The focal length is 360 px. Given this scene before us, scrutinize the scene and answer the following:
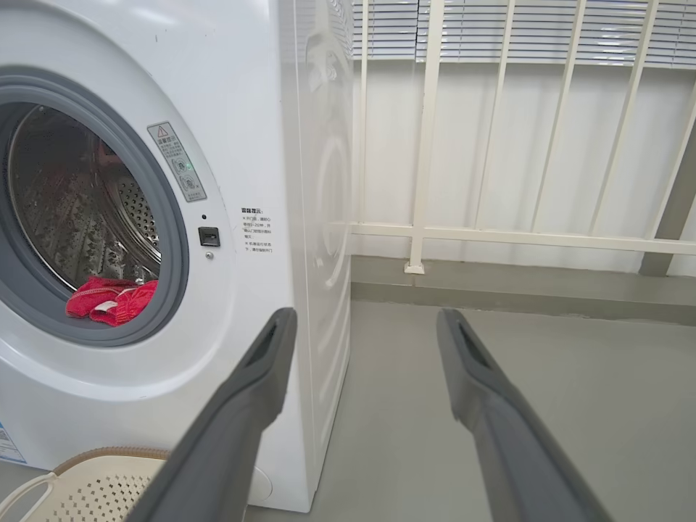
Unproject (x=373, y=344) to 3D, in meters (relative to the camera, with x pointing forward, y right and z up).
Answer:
(1.039, 0.074, -0.251)

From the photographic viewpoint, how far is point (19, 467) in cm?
62.8

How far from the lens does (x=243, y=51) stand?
1.047 feet

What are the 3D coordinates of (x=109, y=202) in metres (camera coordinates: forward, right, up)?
(0.830, -0.548, 0.133)

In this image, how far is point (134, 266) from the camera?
2.677 ft

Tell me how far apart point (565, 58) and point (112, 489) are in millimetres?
1606

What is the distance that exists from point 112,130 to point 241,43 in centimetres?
17.3

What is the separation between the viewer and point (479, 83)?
126.9 cm

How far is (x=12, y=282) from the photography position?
0.494 metres

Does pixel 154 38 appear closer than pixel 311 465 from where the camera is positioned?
Yes

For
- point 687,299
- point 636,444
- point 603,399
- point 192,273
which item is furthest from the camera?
point 687,299

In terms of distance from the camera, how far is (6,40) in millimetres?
362

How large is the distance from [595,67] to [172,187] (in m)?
1.423

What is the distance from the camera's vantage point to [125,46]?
1.088 feet

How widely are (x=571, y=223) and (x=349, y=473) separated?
4.071ft

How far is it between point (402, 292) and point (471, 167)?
54.2 cm

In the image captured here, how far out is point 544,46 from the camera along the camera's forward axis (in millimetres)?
1158

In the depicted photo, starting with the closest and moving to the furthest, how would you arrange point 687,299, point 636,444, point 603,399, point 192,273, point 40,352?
point 192,273, point 40,352, point 636,444, point 603,399, point 687,299

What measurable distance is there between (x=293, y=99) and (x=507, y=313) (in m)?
1.111

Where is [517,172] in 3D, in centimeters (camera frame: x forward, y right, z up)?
(133.8, 63.3, 32.9)

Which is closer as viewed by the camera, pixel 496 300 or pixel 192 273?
pixel 192 273

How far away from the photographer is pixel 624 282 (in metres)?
1.295

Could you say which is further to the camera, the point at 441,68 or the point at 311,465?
the point at 441,68
